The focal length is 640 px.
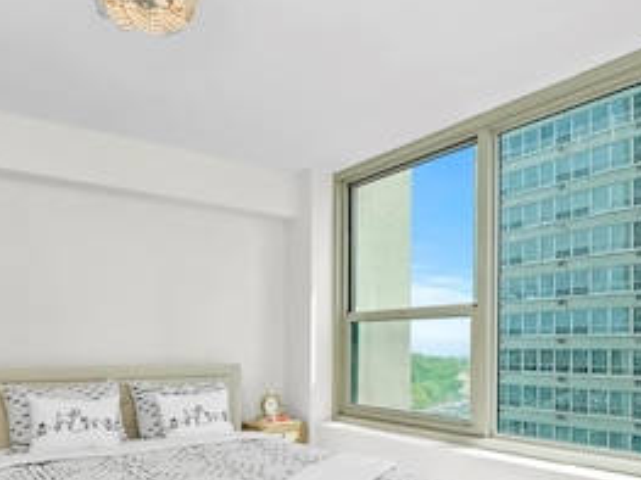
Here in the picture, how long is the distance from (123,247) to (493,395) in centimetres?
244

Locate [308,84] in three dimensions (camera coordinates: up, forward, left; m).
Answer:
(0.74, 3.31, 0.06)

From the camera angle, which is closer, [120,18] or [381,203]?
[120,18]

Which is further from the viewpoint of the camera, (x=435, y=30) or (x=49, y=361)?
(x=49, y=361)

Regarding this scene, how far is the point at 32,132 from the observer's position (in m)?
3.70

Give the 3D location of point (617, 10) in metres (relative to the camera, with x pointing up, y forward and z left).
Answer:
(0.86, 2.65, -1.15)

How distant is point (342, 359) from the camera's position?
4.53 metres

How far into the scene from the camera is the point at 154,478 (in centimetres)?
251

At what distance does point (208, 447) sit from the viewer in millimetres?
3199

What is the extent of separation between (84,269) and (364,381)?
2.00m

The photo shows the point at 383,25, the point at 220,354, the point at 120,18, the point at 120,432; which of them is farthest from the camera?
the point at 220,354

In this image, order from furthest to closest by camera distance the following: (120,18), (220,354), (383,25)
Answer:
(220,354), (383,25), (120,18)

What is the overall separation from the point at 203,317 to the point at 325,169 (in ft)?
4.46

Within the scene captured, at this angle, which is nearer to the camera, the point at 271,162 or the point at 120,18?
the point at 120,18

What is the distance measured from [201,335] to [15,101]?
1.78m

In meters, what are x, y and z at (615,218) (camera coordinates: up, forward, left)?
(0.08, 3.09, -1.40)

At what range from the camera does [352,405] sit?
4.43 m

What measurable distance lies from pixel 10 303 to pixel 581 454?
10.4 feet

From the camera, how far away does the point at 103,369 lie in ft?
12.5

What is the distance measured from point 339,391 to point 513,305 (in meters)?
1.54

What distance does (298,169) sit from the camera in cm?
470

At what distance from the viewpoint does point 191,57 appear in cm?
303

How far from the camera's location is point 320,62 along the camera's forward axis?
308cm
